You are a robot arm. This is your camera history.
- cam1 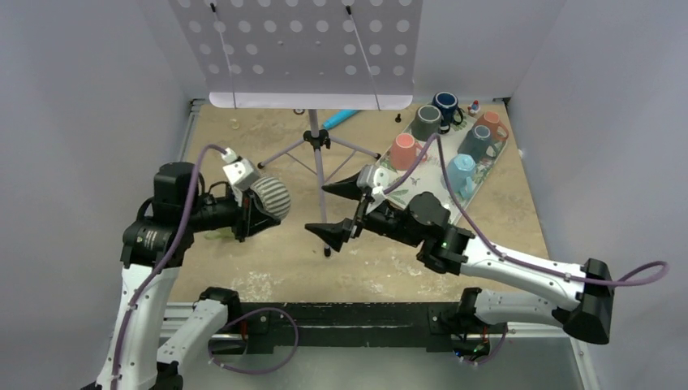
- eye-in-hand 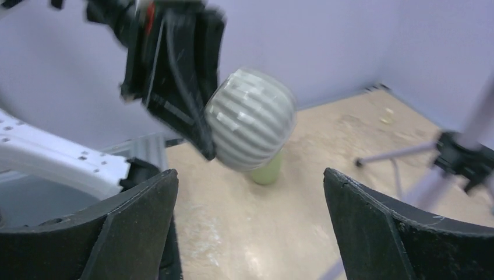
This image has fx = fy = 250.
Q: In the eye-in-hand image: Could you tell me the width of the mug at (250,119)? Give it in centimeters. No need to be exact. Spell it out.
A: eight centimetres
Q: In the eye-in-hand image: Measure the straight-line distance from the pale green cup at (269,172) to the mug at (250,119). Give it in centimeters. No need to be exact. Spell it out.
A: thirty-three centimetres
